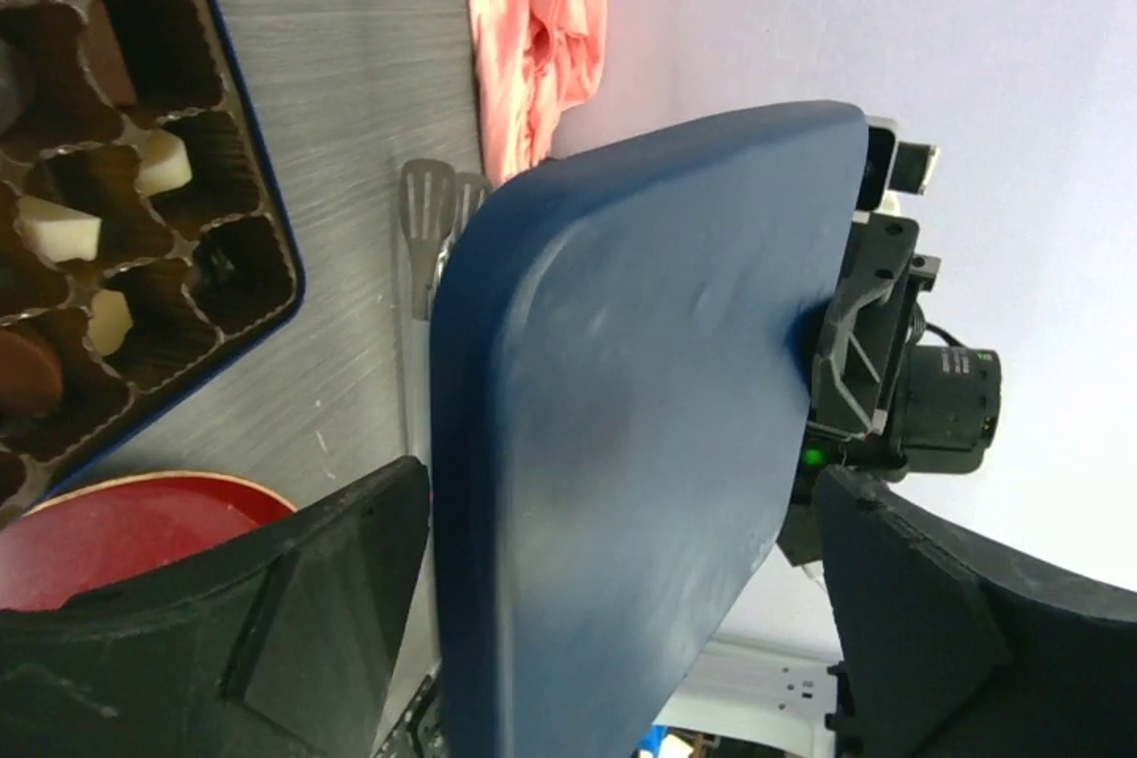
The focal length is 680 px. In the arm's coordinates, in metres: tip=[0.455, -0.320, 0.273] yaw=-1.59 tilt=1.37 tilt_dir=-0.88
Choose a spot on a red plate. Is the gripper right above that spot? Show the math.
Red plate: pixel (120, 528)
Going straight down, the gripper lands at: (618, 465)
Offset right in the picture ≈ 0.074 m (measured in the arm's xy plane; from this camera angle, the point appears left of the landing spot)
Offset up in the picture ≈ -0.073 m
Picture right, in the arm's axes = (cos(yaw), sin(yaw)) = (cos(-1.59), sin(-1.59)) = (-0.019, -1.000)
Picture up, in the arm's axes = (-sin(yaw), cos(yaw)) = (1.000, -0.019)
Move = offset right · picture right + offset up · picture up = 0.074 · (-0.019, -1.000) + (-0.073) · (1.000, -0.019) = (-0.074, -0.073) m
New position = tip + move = (0.455, -0.320) + (-0.074, -0.073) = (0.381, -0.393) m
Distance to move = √((-0.074)² + (-0.073)²) = 0.104 m
Lined up (within 0.02 m)? 0.104 ≥ 0.02, so no
